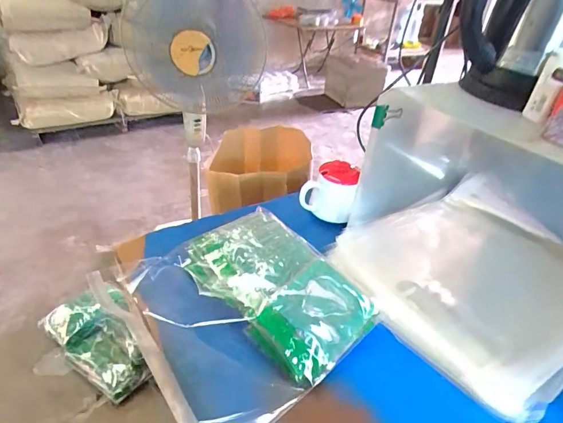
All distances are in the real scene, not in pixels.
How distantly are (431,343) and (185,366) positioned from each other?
32.6 centimetres

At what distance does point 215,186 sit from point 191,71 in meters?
0.412

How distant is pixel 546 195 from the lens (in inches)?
27.27

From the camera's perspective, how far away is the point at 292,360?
1.536ft

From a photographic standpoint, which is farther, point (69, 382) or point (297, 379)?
point (69, 382)

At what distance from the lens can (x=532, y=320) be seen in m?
0.676

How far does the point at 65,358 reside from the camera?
49.65 inches

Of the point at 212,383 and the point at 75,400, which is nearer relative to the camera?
the point at 212,383

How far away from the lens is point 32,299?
1484 mm

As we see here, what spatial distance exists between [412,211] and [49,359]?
123.1 cm

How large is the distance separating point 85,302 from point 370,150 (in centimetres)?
119.8

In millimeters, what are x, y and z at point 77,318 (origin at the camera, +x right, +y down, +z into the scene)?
(-705, 369, 1359)

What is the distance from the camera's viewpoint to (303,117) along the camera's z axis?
2784mm

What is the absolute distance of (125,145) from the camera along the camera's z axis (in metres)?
2.473

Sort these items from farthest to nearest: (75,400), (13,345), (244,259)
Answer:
(13,345) → (75,400) → (244,259)

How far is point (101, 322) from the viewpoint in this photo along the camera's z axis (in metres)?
1.339

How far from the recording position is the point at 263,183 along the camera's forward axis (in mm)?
1024

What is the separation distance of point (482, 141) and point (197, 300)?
0.587 meters

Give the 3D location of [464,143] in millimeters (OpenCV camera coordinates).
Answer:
(354, -130, 759)

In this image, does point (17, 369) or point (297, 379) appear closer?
point (297, 379)

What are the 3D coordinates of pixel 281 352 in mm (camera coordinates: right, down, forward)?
(0, 169, 473)

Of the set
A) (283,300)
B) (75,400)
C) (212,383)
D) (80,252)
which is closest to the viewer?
(212,383)

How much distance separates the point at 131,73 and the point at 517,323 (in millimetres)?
2415
